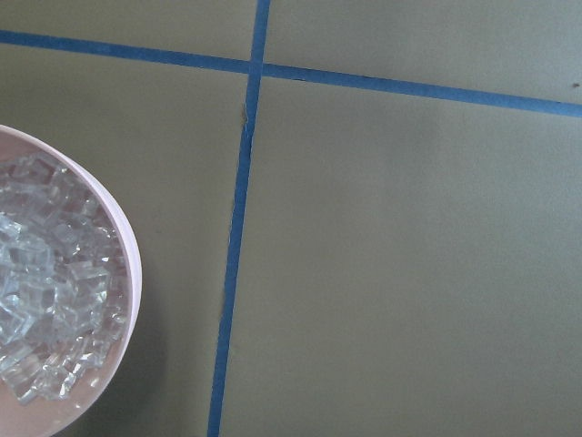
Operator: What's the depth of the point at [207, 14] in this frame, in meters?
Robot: The depth is 0.333 m.
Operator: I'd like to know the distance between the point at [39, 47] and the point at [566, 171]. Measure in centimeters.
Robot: Around 43.8 cm.
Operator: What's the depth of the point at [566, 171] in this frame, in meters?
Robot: I'd estimate 0.348 m.
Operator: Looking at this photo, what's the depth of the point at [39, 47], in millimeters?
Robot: The camera is 331 mm from the point at [39, 47].
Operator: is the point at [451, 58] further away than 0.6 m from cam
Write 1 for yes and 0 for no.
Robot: 0
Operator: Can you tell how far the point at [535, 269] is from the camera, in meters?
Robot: Estimated at 0.353 m.
